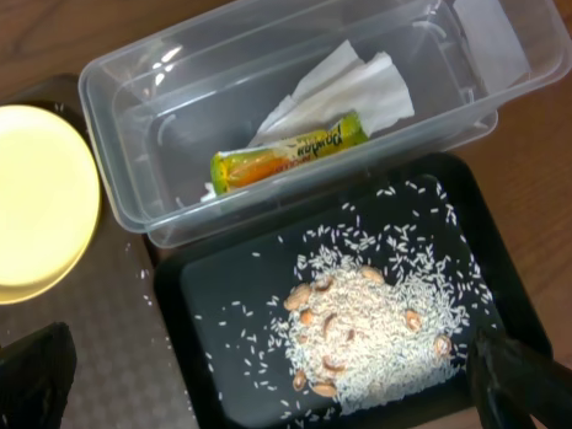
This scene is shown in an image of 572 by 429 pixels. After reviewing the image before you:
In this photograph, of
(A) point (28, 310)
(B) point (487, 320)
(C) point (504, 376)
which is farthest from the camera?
(A) point (28, 310)

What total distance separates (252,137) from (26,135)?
22.7 cm

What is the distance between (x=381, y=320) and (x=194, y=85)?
0.264m

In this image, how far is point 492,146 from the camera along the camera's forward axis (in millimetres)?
358

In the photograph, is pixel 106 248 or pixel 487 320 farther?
pixel 106 248

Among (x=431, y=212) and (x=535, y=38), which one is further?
(x=431, y=212)

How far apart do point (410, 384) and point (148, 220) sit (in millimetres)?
247

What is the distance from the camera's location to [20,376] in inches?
2.87

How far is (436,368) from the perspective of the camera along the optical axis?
334 mm

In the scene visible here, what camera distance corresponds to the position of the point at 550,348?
1.065 ft

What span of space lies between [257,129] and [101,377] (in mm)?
267

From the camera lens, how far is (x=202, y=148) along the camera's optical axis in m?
0.369

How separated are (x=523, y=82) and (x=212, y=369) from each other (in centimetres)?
32.2

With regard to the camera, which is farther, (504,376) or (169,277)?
(169,277)

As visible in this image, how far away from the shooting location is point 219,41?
1.005 ft

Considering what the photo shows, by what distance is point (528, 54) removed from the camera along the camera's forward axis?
0.283m

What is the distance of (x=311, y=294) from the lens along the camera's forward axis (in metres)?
0.346

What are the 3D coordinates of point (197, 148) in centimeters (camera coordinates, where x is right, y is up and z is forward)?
(-8.3, 6.2, 36.9)

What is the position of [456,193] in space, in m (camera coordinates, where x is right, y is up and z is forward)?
(0.146, 0.018, 0.349)

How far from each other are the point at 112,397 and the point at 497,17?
17.55 inches

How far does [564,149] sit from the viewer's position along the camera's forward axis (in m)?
0.355

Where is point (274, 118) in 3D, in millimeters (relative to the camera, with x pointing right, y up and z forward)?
(-10, 84, 349)

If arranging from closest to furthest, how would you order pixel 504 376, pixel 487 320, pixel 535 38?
pixel 504 376
pixel 535 38
pixel 487 320
